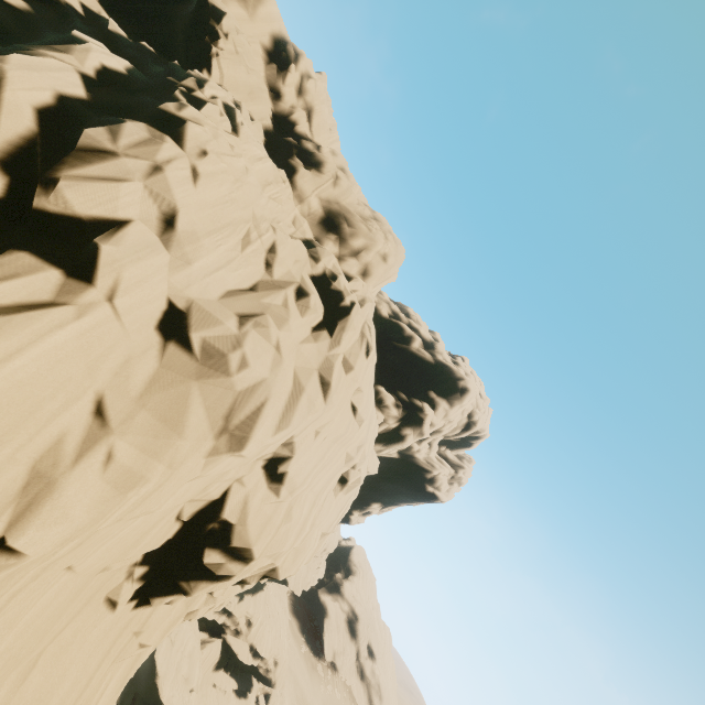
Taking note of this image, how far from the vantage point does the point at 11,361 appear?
6.95 m

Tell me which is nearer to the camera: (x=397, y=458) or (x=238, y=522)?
(x=238, y=522)

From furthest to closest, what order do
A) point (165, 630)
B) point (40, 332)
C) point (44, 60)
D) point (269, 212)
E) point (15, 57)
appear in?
point (269, 212), point (165, 630), point (44, 60), point (15, 57), point (40, 332)

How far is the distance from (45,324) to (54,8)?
14886 millimetres

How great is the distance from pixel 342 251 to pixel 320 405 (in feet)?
40.4

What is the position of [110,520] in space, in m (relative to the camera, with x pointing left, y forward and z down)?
(5.27, 7.69, 3.66)

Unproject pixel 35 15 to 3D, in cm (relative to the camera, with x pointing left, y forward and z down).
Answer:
(1123, 1250, -1193)

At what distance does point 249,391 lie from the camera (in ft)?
36.4

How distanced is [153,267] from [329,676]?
103 m

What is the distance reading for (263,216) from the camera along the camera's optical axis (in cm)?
1541

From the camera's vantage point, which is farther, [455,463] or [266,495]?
[455,463]

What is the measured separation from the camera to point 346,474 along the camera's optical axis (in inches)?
707

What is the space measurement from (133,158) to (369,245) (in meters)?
15.6

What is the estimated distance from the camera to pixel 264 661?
49281 mm

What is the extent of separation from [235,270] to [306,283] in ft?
12.5

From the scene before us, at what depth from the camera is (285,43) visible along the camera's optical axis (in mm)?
26328

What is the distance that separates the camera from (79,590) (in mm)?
9305

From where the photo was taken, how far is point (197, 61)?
1839 cm

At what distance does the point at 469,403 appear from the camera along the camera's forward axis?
3812 cm

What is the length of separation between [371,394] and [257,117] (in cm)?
1835

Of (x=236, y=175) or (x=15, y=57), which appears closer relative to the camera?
(x=15, y=57)

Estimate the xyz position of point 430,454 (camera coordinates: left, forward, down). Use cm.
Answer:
(-935, 4244, 1227)

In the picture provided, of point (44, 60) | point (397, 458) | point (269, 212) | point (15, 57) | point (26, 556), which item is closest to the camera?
point (26, 556)
